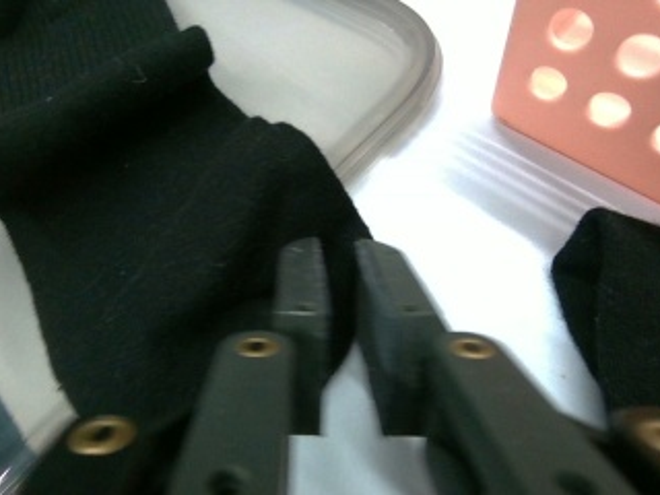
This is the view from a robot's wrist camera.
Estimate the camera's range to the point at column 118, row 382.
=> 8.5 centimeters
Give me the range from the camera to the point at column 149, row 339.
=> 8.8 centimeters
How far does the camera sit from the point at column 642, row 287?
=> 8.5 centimeters
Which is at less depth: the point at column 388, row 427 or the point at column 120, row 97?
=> The point at column 388, row 427
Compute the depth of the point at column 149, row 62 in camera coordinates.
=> 10.4 centimeters
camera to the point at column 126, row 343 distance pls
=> 8.8 centimeters
